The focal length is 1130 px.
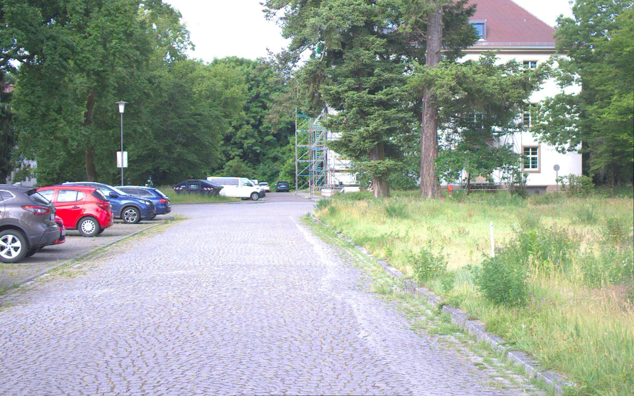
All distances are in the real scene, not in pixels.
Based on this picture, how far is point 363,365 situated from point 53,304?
6.75m

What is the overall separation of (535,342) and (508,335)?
68 cm

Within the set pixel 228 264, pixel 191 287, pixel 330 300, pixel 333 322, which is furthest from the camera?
pixel 228 264

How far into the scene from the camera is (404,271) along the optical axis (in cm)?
1919

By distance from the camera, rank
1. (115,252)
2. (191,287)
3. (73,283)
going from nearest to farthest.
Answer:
(191,287), (73,283), (115,252)

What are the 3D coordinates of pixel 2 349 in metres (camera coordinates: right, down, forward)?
(-2.94, 1.45, 10.65)

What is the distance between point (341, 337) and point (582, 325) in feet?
8.00

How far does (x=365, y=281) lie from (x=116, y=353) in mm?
8489

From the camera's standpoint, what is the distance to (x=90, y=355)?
10161 mm

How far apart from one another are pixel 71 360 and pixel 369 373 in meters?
2.60

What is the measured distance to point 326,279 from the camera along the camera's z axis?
718 inches

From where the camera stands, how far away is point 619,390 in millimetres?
7471

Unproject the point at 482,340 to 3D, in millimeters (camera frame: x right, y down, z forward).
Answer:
(1680, 1457, 11324)

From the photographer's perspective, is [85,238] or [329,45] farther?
[329,45]

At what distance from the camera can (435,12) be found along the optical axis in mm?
51696

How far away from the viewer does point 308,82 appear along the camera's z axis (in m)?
57.6

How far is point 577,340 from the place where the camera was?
9725 mm

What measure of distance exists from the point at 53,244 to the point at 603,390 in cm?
1686

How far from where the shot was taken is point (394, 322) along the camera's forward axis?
12.7m

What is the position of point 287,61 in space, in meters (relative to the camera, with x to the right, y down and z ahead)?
(-1.45, -7.01, 60.14)

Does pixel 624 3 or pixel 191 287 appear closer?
pixel 191 287

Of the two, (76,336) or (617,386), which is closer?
(617,386)

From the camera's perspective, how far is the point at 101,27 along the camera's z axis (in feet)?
204
